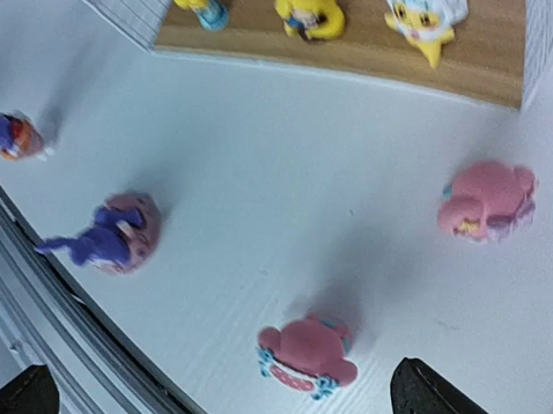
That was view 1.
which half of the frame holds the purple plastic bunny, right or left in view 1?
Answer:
left
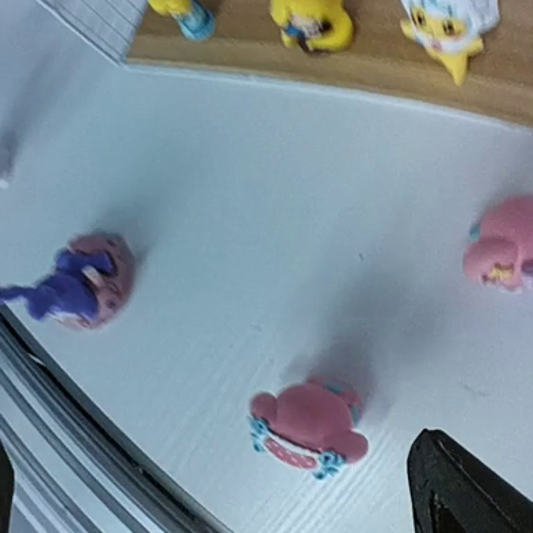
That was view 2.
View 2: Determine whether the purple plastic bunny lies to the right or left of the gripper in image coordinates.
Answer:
left
